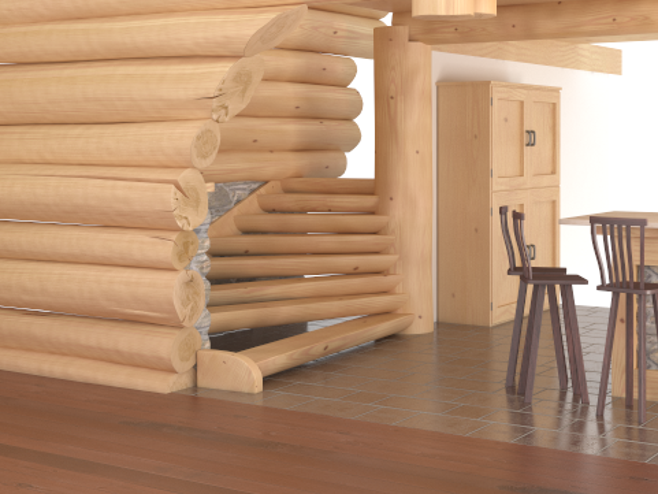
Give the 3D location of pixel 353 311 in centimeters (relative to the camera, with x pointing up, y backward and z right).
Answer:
(-57, -1094, 22)

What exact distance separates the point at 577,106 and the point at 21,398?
360 inches

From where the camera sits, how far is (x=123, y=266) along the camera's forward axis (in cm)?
911

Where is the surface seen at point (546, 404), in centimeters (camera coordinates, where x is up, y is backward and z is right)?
(-108, -854, 150)

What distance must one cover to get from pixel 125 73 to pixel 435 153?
414 cm

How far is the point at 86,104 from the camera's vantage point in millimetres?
9196

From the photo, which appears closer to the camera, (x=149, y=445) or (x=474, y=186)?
(x=149, y=445)

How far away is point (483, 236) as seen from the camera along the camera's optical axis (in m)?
12.0

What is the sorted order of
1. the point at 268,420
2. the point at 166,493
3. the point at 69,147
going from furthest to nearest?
the point at 69,147 > the point at 268,420 > the point at 166,493

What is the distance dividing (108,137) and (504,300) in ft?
16.1

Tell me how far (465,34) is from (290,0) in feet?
10.8

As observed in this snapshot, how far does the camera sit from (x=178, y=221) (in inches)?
344

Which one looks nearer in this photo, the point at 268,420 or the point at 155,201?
the point at 268,420

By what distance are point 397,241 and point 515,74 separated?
10.8 ft

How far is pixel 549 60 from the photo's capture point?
14.6 m

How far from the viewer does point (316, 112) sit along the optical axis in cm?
1250

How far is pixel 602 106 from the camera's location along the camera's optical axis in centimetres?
1622

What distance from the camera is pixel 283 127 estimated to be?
471 inches

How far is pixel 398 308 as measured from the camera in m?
11.5

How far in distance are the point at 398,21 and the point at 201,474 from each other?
5.88 m

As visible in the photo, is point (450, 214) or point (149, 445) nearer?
point (149, 445)

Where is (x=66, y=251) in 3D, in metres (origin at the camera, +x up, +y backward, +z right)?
(-0.03, -9.31, -2.03)

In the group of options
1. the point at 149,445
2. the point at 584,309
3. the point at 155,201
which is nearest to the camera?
the point at 149,445
